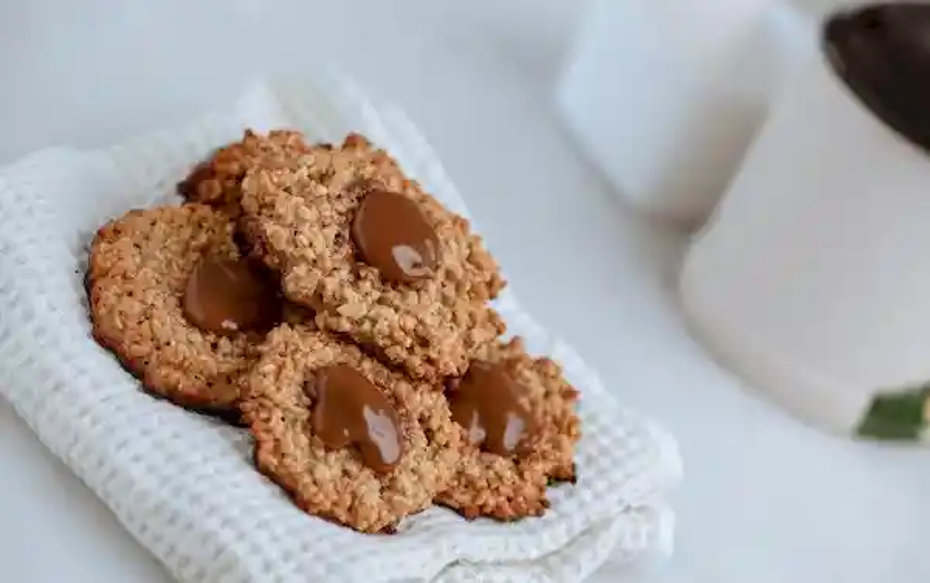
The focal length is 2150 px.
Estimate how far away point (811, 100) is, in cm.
58.2
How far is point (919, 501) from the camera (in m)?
0.600
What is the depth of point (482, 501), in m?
0.495
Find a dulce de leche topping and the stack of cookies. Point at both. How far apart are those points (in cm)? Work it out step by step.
Dulce de leche topping: pixel (357, 417), depth: about 47.8 cm
Stack of cookies: pixel (338, 335), depth: about 49.4 cm
Gap in the image plane: about 1.9 cm
Depth gap = 49.4 - 47.8 = 1.6 cm
Straight-line distance = sqrt(gap in the image plane^2 + depth gap^2) = sqrt(1.9^2 + 1.6^2) = 2.5 cm
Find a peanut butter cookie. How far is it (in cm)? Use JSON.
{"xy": [375, 256], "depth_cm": 49.9}
